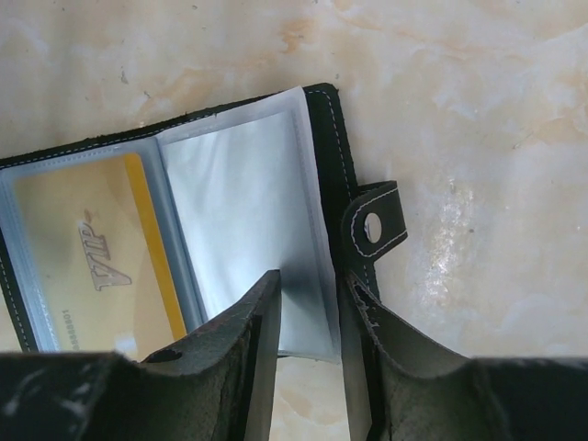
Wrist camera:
* **sideways offset of the gold credit card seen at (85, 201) from fingertips (centimetres; use signs: + is left):** 8.9
* **the gold credit card offset from the jaw tips along pointing direction (centimetres):** 2.8
